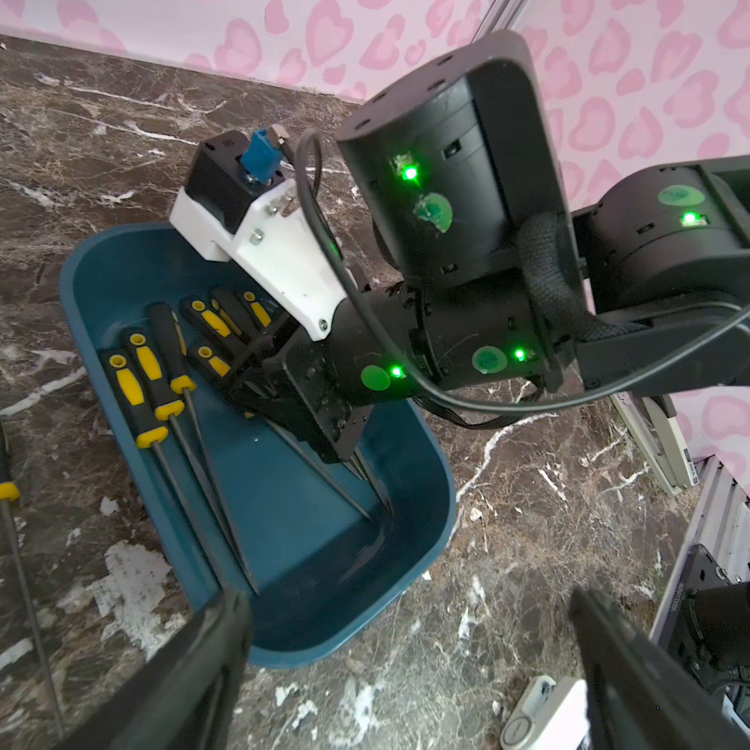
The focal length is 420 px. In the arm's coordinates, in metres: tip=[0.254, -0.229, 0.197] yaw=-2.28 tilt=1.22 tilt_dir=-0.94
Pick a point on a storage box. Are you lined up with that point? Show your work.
Storage box: at (289, 552)
Going straight down, the gripper lands at: (219, 684)
Gap right in the image: about 0.024 m
Gap up in the image: about 0.066 m
Image right, in the arm's axes = (cos(yaw), sin(yaw)) = (cos(-2.28), sin(-2.28)) = (-0.651, -0.759)
Image up, in the arm's axes = (-sin(yaw), cos(yaw)) = (0.759, -0.651)
Move = gap right * image right + gap up * image up = 0.024 * (-0.651, -0.759) + 0.066 * (0.759, -0.651) = (0.034, -0.061) m
Target = tip + move = (0.254, -0.229) + (0.034, -0.061) = (0.288, -0.290) m
Distance to move = sqrt(0.034^2 + (-0.061)^2) = 0.070 m
Lined up (within 0.02 m)? 0.070 >= 0.02, so no
